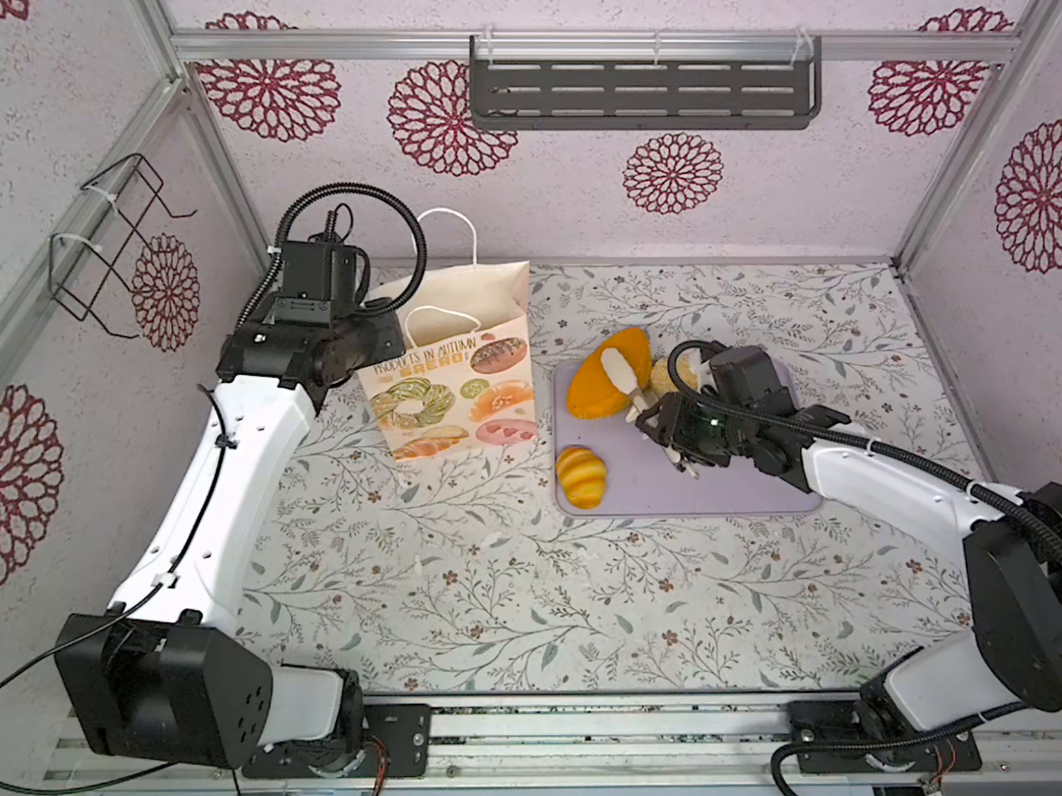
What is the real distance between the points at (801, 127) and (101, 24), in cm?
92.0
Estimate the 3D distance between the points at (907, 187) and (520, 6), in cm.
72.8
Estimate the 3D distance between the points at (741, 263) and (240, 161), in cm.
88.2
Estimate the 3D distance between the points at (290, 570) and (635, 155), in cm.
80.6
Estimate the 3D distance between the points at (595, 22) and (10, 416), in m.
0.841
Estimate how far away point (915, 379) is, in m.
1.080
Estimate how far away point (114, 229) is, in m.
0.818
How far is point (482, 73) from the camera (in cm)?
95.3
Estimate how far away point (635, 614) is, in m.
0.847
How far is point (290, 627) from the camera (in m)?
0.836
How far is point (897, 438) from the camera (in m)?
1.013
